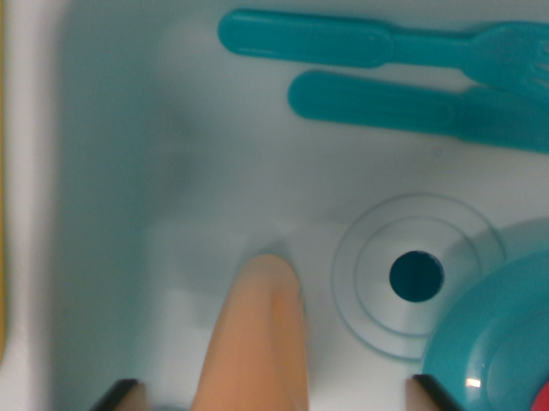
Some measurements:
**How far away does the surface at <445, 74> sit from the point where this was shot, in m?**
0.162 meters

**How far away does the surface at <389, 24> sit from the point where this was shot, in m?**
0.154 meters

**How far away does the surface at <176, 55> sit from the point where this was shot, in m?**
0.164 meters

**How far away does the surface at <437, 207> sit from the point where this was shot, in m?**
0.174 meters

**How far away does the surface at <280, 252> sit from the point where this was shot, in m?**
0.179 meters

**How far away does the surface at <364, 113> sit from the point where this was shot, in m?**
0.168 meters

